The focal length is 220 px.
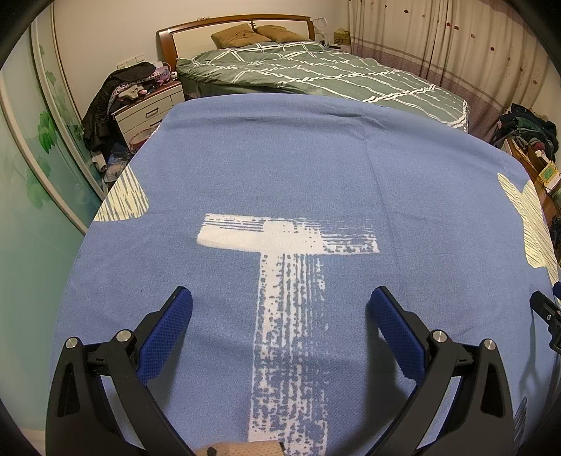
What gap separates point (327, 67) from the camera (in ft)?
3.416

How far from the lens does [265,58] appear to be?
3.896ft

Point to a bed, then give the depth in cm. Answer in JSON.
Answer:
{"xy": [316, 70], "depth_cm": 95.1}

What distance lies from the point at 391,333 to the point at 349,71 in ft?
4.723

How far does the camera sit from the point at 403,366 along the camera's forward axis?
0.210 ft

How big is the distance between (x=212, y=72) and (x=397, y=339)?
1.418m

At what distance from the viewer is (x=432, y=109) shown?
2.342 ft

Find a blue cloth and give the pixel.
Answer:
(316,168)

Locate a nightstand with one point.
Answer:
[147, 109]

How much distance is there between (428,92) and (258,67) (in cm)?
114.1

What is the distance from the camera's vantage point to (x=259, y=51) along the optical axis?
1282 mm

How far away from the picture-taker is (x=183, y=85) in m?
1.170

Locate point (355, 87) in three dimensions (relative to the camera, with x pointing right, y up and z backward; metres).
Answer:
(0.349, 0.654, -0.774)

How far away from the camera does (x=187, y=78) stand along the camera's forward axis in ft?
3.604

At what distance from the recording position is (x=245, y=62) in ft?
3.646

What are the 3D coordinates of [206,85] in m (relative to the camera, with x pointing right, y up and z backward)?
(-0.415, 0.837, -0.984)

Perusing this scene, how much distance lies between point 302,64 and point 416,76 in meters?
1.280
